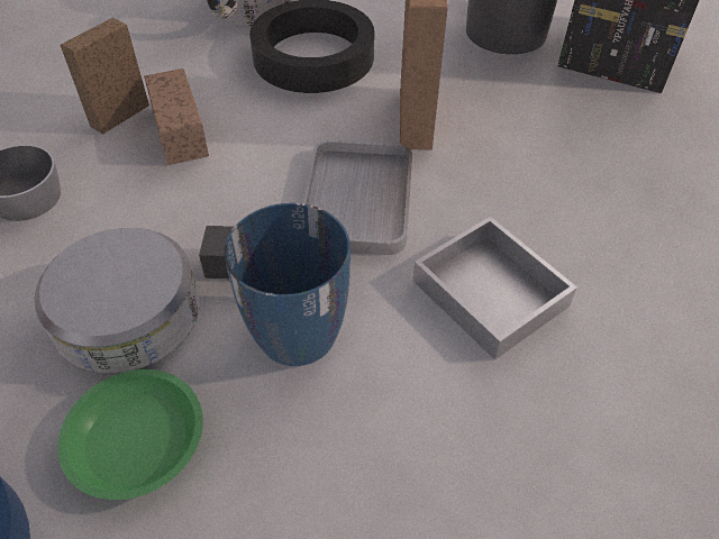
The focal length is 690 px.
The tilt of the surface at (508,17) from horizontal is 88°.
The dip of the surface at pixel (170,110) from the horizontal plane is 0°.
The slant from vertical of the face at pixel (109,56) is 0°.
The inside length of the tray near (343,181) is 9.2 centimetres.
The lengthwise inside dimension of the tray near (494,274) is 6.6 centimetres.
